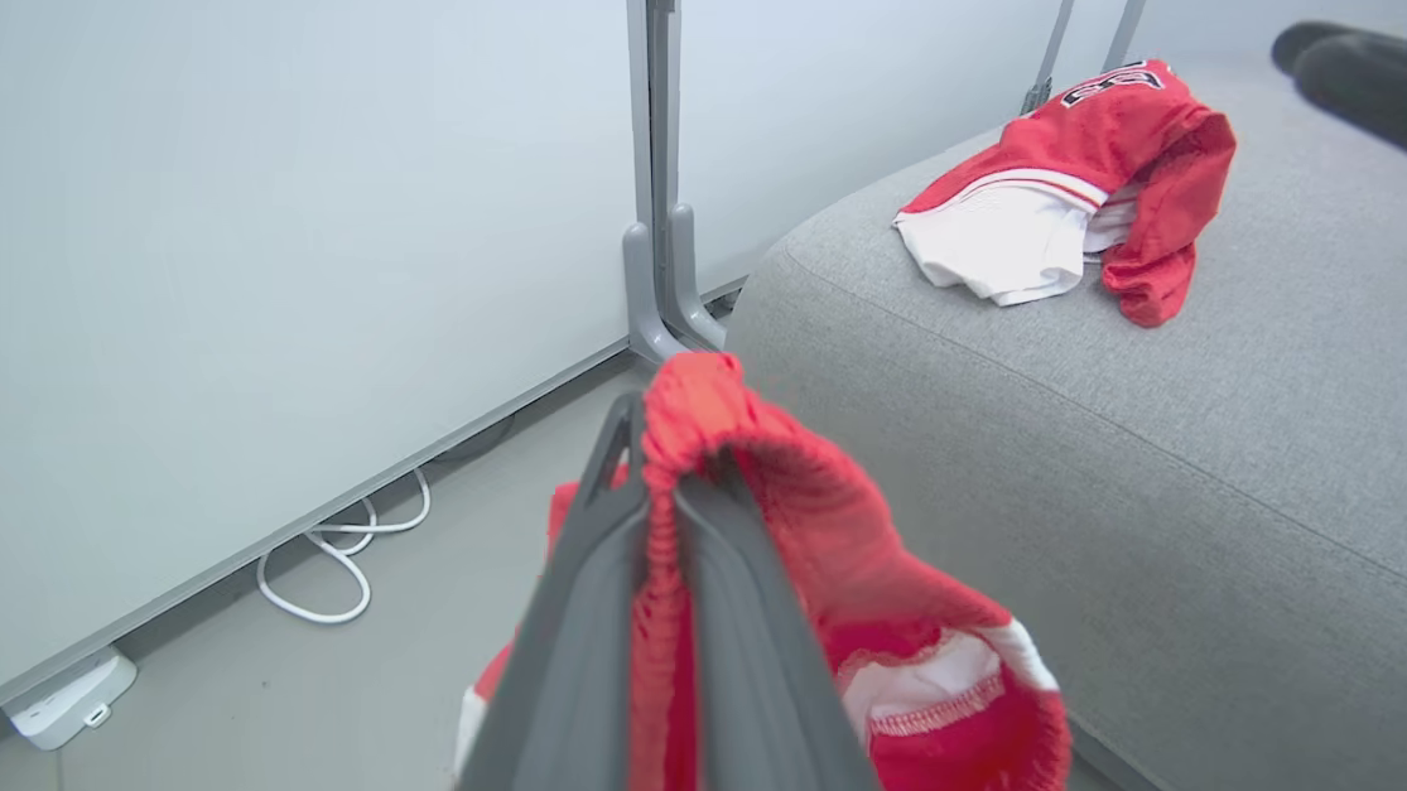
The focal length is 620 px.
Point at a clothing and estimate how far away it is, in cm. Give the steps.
Position in the image: (1099, 177)
Edge pixels: (1016, 119), (1169, 317)
Apparent size = √((1169 − 1016)² + (317 − 119)²) = 250 px
Actual size ≈ 17.7 cm
Depth = focal length × actual size ÷ apparent size = 620 × 17.7 ÷ 250 = 43.9 cm
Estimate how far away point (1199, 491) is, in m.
0.328
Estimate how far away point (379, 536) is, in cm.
70.3
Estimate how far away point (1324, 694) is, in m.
0.293
